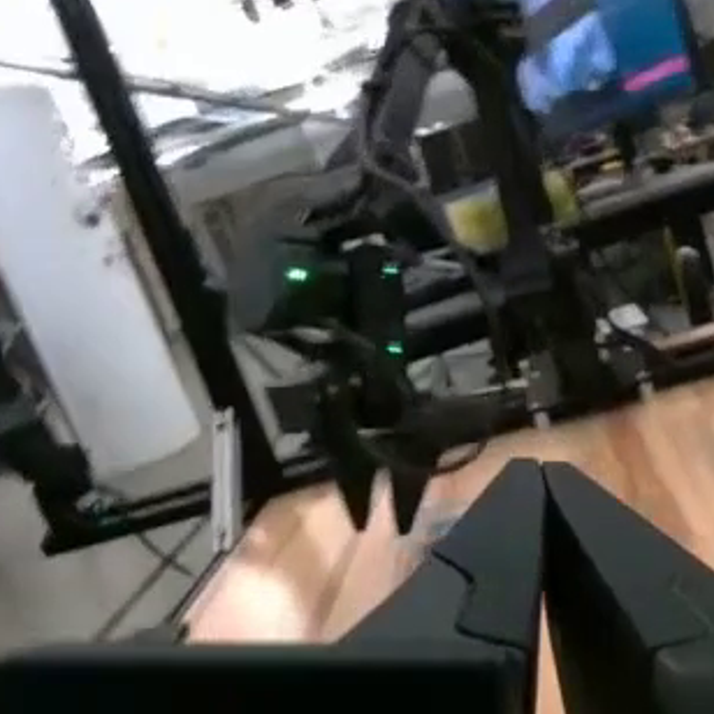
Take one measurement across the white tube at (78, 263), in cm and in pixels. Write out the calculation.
True size ~ 57.7 cm
Opposite edges: (13, 294), (120, 245)
Size in pixels = sqrt((120 - 13)**2 + (294 - 245)**2) = 118 px
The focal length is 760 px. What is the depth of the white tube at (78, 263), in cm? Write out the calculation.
Distance from the camera = focal length * true size / size in pixels = 760 * 57.7 / 118 = 371.6 cm
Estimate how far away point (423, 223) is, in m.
0.581
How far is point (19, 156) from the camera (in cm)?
373.6
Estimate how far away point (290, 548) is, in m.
0.672
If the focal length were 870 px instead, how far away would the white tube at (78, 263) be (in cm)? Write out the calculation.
Distance from the camera = focal length * true size / size in pixels = 870 * 57.7 / 118 = 425.4 cm
